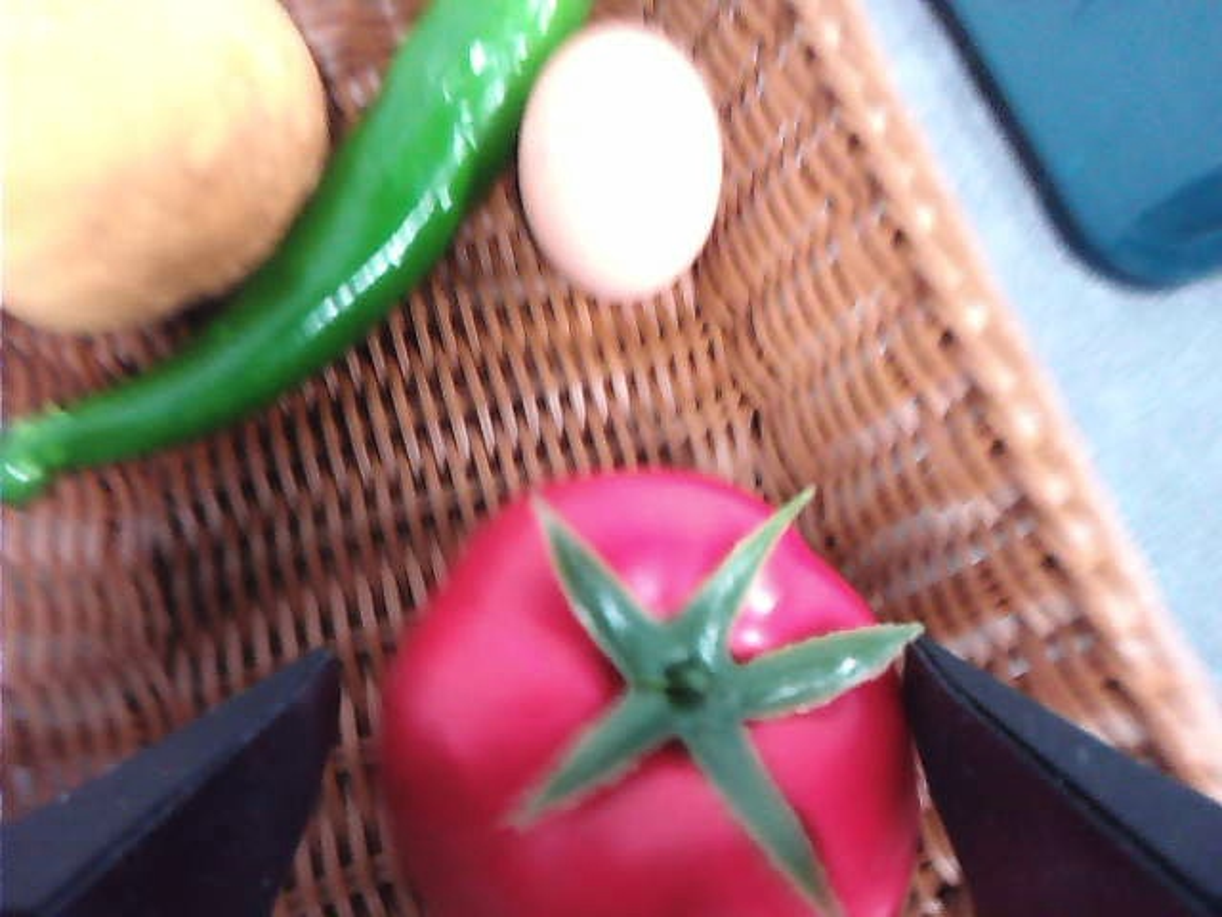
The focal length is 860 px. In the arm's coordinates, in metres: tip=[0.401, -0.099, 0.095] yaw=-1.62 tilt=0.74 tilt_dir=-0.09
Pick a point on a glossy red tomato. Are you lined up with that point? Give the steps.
Glossy red tomato: at (650, 707)
Where the gripper would land if lowered vertically: (632, 667)
Gap right in the picture ~ 0.001 m
Gap up in the picture ~ -0.007 m
Picture right, in the arm's axes = (cos(yaw), sin(yaw)) = (cos(-1.62), sin(-1.62)) = (-0.049, -0.999)
Picture up, in the arm's axes = (-sin(yaw), cos(yaw)) = (0.999, -0.049)
Move = gap right * picture right + gap up * picture up = 0.001 * (-0.049, -0.999) + (-0.007) * (0.999, -0.049) = (-0.007, -0.001) m
Target = tip + move = (0.401, -0.099) + (-0.007, -0.001) = (0.394, -0.100) m
Distance to move = sqrt((-0.007)**2 + (-0.001)**2) = 0.007 m
Lined up (within 0.02 m)? 0.007 < 0.02, so yes
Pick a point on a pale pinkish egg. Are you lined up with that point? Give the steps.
Pale pinkish egg: at (623, 157)
Where the gripper would land if lowered vertically: (632, 667)
Gap right in the picture ~ 0.000 m
Gap up in the picture ~ 0.104 m
Picture right, in the arm's axes = (cos(yaw), sin(yaw)) = (cos(-1.62), sin(-1.62)) = (-0.049, -0.999)
Picture up, in the arm's axes = (-sin(yaw), cos(yaw)) = (0.999, -0.049)
Move = gap right * picture right + gap up * picture up = 0.000 * (-0.049, -0.999) + 0.104 * (0.999, -0.049) = (0.104, -0.005) m
Target = tip + move = (0.401, -0.099) + (0.104, -0.005) = (0.505, -0.104) m
Distance to move = sqrt(0.104**2 + (-0.005)**2) = 0.104 m
Lined up (within 0.02 m)? 0.104 >= 0.02, so no
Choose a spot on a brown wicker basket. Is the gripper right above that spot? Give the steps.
Brown wicker basket: at (631, 384)
Where the gripper would land if lowered vertically: (632, 667)
Gap right in the picture ~ 0.002 m
Gap up in the picture ~ 0.074 m
Picture right, in the arm's axes = (cos(yaw), sin(yaw)) = (cos(-1.62), sin(-1.62)) = (-0.049, -0.999)
Picture up, in the arm's axes = (-sin(yaw), cos(yaw)) = (0.999, -0.049)
Move = gap right * picture right + gap up * picture up = 0.002 * (-0.049, -0.999) + 0.074 * (0.999, -0.049) = (0.074, -0.006) m
Target = tip + move = (0.401, -0.099) + (0.074, -0.006) = (0.475, -0.105) m
Distance to move = sqrt(0.074**2 + (-0.006)**2) = 0.074 m
Lined up (within 0.02 m)? 0.074 >= 0.02, so no
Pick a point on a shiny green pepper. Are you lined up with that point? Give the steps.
Shiny green pepper: at (325, 247)
Where the gripper would land if lowered vertically: (632, 667)
Gap right in the picture ~ -0.062 m
Gap up in the picture ~ 0.091 m
Picture right, in the arm's axes = (cos(yaw), sin(yaw)) = (cos(-1.62), sin(-1.62)) = (-0.049, -0.999)
Picture up, in the arm's axes = (-sin(yaw), cos(yaw)) = (0.999, -0.049)
Move = gap right * picture right + gap up * picture up = -0.062 * (-0.049, -0.999) + 0.091 * (0.999, -0.049) = (0.094, 0.057) m
Target = tip + move = (0.401, -0.099) + (0.094, 0.057) = (0.495, -0.042) m
Distance to move = sqrt(0.094**2 + 0.057**2) = 0.110 m
Lined up (within 0.02 m)? 0.110 >= 0.02, so no
